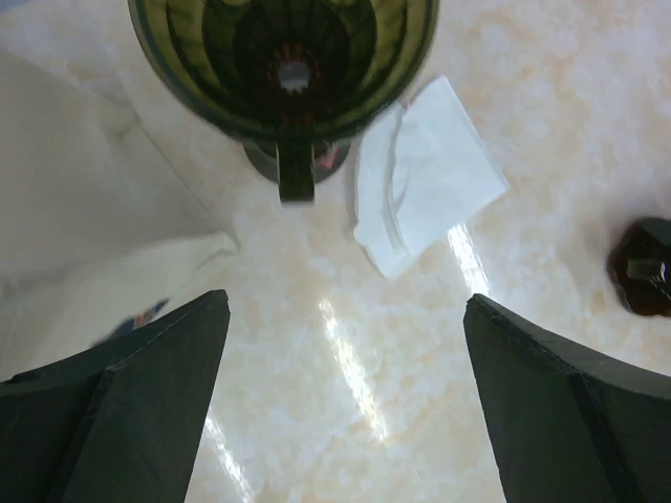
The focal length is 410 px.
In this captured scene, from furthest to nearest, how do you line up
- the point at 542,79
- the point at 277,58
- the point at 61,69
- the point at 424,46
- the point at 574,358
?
the point at 542,79, the point at 61,69, the point at 277,58, the point at 424,46, the point at 574,358

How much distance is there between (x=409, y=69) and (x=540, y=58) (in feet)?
0.944

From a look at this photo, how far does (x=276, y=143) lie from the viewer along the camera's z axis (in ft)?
0.462

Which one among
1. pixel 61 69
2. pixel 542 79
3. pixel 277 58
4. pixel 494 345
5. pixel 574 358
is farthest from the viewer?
pixel 542 79

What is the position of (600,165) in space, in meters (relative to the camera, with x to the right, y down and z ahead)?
(0.237, -0.080, 0.371)

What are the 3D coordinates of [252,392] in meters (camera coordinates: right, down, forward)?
(-0.077, 0.121, 0.353)

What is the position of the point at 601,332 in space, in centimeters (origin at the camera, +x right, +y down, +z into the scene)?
(24.4, 7.5, 37.9)

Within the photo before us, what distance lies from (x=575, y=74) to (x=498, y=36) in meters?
0.079

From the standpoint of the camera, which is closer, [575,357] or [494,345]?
[575,357]

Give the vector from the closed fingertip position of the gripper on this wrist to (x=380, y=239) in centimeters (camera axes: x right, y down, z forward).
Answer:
(3.2, -3.0, 20.0)

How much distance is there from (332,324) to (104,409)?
28.6 centimetres

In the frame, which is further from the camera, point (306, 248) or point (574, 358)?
point (306, 248)

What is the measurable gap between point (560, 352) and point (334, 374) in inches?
11.30

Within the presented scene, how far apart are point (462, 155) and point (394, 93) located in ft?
0.765

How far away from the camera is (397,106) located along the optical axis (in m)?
0.346

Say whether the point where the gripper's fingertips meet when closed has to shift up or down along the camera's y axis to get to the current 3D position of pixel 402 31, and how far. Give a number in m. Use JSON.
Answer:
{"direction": "up", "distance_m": 0.100}

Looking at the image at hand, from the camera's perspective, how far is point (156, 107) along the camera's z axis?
0.334 m

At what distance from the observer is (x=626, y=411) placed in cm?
6.3

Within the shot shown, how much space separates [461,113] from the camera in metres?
0.356

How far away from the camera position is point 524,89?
361 mm

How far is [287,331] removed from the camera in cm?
35.3

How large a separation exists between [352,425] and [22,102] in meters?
0.326

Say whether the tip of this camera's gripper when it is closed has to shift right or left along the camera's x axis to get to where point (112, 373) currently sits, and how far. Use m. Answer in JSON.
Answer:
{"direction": "left", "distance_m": 0.045}

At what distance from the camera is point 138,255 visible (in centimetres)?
17.8

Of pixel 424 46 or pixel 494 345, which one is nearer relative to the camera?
pixel 494 345

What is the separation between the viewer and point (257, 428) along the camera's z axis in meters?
0.355

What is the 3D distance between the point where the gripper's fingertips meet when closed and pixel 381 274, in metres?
0.212
